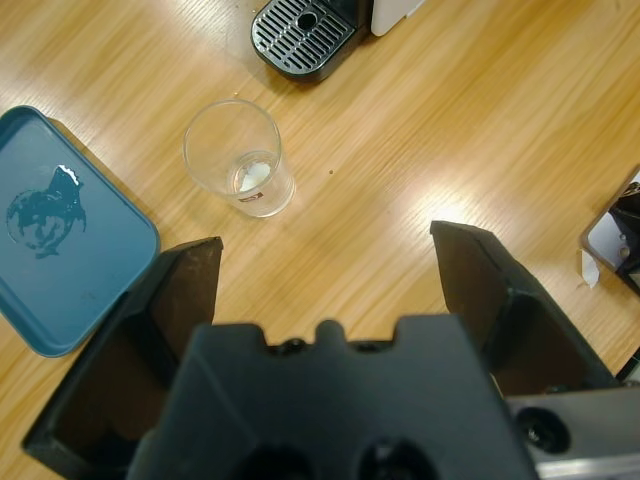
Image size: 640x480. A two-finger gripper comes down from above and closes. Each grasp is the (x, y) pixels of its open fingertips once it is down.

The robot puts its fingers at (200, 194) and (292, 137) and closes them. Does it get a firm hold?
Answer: Yes

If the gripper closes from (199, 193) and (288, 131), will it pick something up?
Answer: Yes

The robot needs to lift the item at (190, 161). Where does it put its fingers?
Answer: [[199, 195], [283, 125]]

